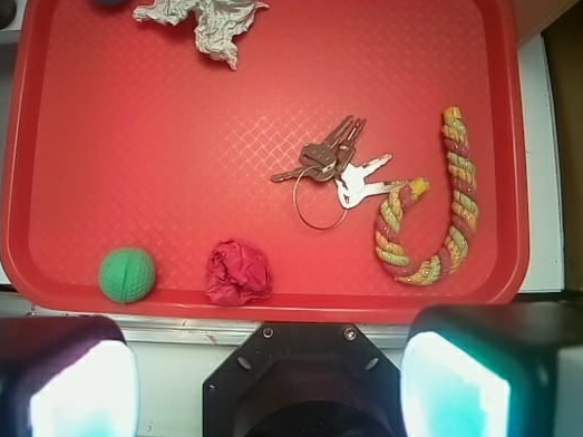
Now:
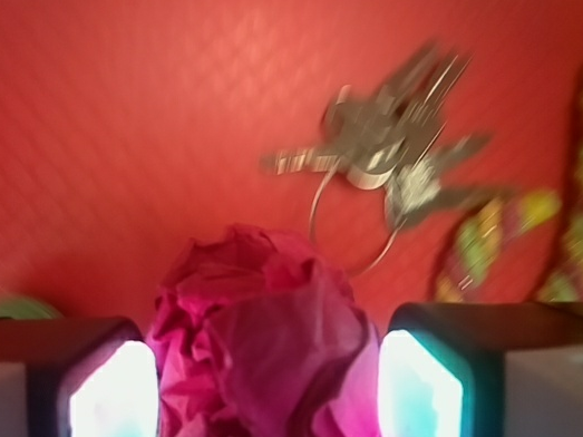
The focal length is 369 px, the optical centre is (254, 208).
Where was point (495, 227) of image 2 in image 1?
[396, 200]
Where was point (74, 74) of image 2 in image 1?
[182, 148]
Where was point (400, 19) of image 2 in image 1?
[331, 107]
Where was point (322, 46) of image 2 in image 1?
[294, 124]
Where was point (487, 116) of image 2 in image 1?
[387, 146]
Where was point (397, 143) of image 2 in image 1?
[333, 162]
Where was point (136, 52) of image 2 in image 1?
[209, 136]
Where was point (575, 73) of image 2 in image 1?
[439, 115]
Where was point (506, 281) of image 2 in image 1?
[423, 236]
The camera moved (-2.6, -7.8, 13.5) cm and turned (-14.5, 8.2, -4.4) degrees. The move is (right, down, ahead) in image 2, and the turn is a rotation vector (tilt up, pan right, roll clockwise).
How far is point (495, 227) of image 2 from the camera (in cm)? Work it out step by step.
In image 1: (396, 200)
Lens distortion: too large to triangulate
Depth by eye ≈ 14.2 cm
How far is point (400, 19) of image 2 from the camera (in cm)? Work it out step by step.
In image 1: (331, 107)
Lens distortion: too large to triangulate
Depth by eye ≈ 13.9 cm
